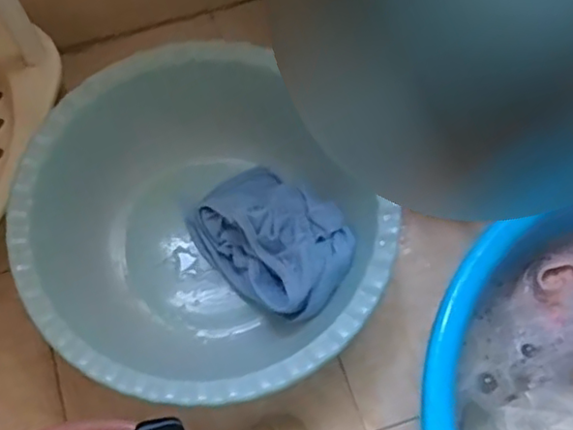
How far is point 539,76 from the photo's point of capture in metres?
0.765

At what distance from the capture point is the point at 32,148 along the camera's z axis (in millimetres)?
639

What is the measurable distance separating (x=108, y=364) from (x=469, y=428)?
0.339 m

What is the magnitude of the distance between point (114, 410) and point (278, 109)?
0.383m

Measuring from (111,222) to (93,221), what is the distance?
0.022 meters

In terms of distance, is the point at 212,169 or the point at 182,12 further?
the point at 182,12

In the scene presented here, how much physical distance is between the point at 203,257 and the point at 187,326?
0.082 meters

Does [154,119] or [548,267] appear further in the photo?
[154,119]

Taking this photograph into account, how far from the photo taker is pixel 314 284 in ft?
2.076

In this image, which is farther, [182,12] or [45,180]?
[182,12]

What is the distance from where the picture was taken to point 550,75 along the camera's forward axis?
0.758m

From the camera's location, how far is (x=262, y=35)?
84.9cm

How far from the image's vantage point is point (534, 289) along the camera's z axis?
0.630 metres

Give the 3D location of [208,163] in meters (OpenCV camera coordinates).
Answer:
(-0.092, -0.061, 0.739)

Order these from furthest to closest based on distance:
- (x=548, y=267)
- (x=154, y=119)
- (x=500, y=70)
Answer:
(x=500, y=70) → (x=154, y=119) → (x=548, y=267)

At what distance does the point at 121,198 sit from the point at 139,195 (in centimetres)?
2.2

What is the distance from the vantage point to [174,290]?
70.6cm

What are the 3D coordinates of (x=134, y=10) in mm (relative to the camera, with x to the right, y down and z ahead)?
(-203, -272, 833)

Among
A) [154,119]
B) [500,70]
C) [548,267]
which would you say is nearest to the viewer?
[548,267]

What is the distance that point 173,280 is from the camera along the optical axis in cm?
70.9

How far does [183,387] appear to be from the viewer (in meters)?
0.561

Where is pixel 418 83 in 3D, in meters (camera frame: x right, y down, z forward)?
(0.170, -0.169, 0.823)

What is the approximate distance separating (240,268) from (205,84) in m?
0.211
